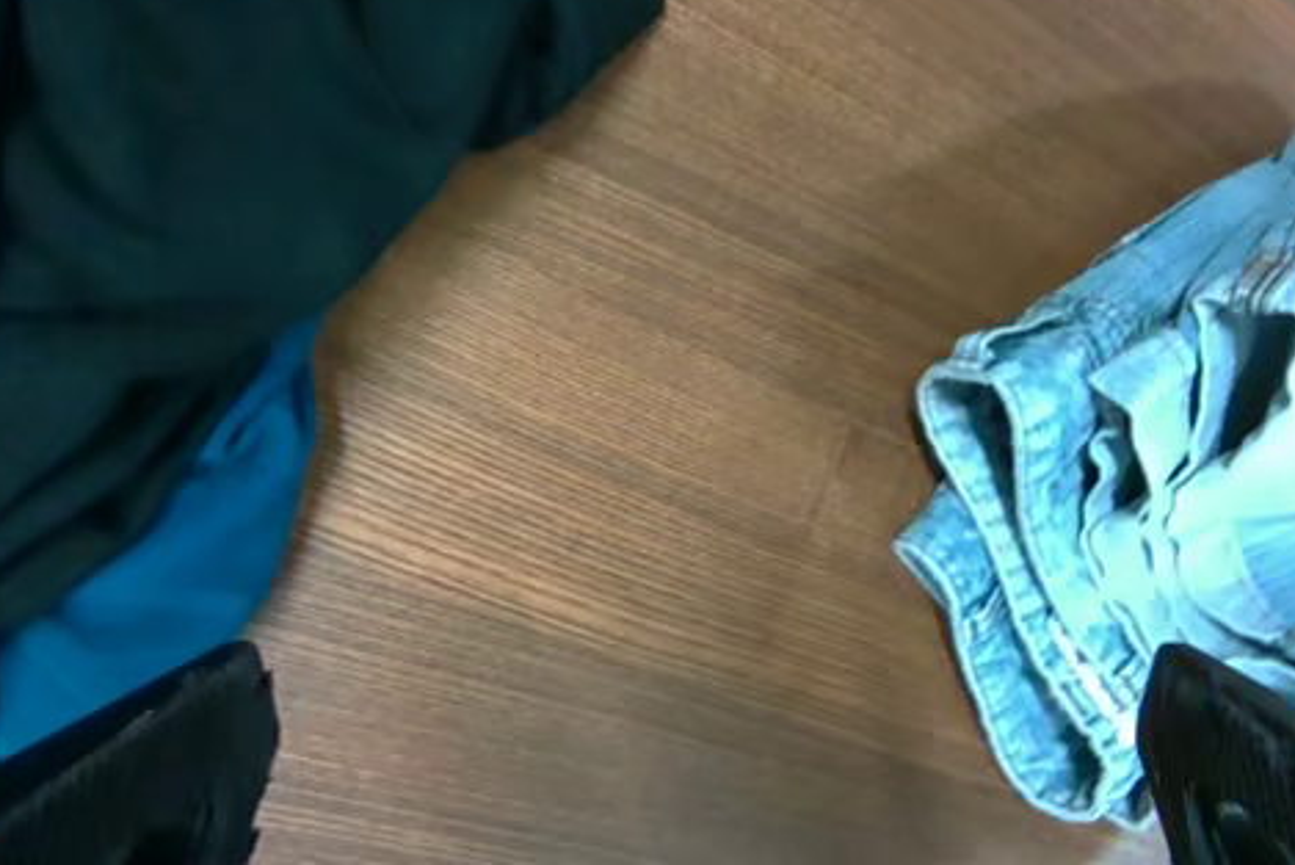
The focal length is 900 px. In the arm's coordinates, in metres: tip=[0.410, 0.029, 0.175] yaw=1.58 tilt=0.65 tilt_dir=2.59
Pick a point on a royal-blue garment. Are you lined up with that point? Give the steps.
Royal-blue garment: at (169, 601)
Spot straight below the gripper: (478, 526)
Error right in the image: about -0.075 m
Error up in the image: about -0.013 m
Image right, in the arm's axes = (cos(yaw), sin(yaw)) = (cos(1.58), sin(1.58)) = (-0.009, 1.000)
Image up, in the arm's axes = (-sin(yaw), cos(yaw)) = (-1.000, -0.009)
Move = error right * image right + error up * image up = -0.075 * (-0.009, 1.000) + (-0.013) * (-1.000, -0.009) = (0.014, -0.075) m
Goal = tip + move = (0.410, 0.029) + (0.014, -0.075) = (0.424, -0.046) m
Distance to move = sqrt(0.014^2 + (-0.075)^2) = 0.076 m
Lined up (within 0.02 m)? 0.076 >= 0.02, so no
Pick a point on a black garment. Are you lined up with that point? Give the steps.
Black garment: at (175, 64)
Spot straight below the gripper: (478, 526)
Error right in the image: about -0.074 m
Error up in the image: about 0.103 m
Image right, in the arm's axes = (cos(yaw), sin(yaw)) = (cos(1.58), sin(1.58)) = (-0.009, 1.000)
Image up, in the arm's axes = (-sin(yaw), cos(yaw)) = (-1.000, -0.009)
Move = error right * image right + error up * image up = -0.074 * (-0.009, 1.000) + 0.103 * (-1.000, -0.009) = (-0.102, -0.075) m
Goal = tip + move = (0.410, 0.029) + (-0.102, -0.075) = (0.308, -0.046) m
Distance to move = sqrt((-0.102)^2 + (-0.075)^2) = 0.127 m
Lined up (within 0.02 m)? 0.127 >= 0.02, so no
